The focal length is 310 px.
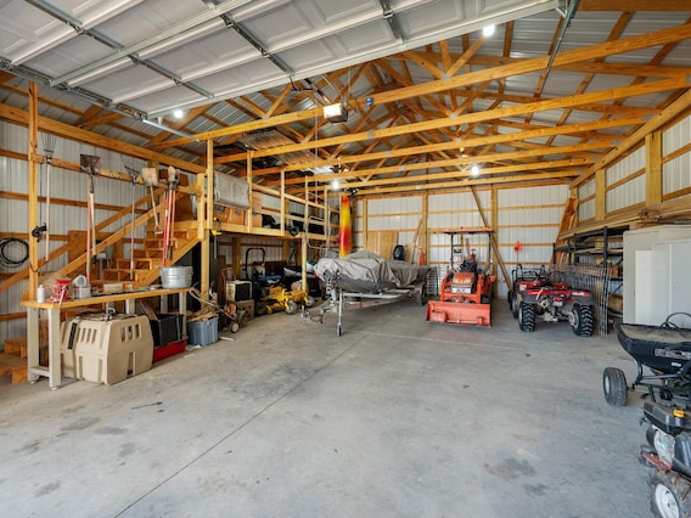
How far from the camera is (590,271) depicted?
7.20m

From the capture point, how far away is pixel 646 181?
637 centimetres

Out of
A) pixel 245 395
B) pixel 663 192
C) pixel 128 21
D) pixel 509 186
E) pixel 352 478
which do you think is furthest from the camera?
pixel 509 186

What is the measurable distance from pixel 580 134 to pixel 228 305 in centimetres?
998

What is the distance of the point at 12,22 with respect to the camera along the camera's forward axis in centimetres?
266

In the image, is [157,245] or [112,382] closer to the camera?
[112,382]

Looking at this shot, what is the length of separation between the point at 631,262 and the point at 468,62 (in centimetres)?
485

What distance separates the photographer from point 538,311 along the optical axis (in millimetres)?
7027

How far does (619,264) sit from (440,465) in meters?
7.81

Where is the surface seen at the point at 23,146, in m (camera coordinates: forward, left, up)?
(5.55, 5.85, 2.04)

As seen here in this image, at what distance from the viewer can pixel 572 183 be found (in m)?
10.9

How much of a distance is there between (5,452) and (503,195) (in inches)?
551

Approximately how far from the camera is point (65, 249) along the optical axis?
5.83m

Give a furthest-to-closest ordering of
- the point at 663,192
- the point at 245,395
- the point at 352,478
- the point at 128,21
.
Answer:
the point at 663,192 → the point at 245,395 → the point at 128,21 → the point at 352,478

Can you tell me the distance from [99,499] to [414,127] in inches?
268

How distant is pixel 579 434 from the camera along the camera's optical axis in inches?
112

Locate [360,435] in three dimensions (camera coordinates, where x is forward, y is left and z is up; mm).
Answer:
(2830, -139, -1633)

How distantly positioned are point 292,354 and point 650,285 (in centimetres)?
545

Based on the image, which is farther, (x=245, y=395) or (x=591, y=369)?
(x=591, y=369)

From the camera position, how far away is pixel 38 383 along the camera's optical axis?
13.3 feet

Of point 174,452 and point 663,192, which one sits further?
point 663,192

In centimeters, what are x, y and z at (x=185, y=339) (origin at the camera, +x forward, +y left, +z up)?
(553, 289, -146)

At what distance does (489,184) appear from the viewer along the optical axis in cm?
1235
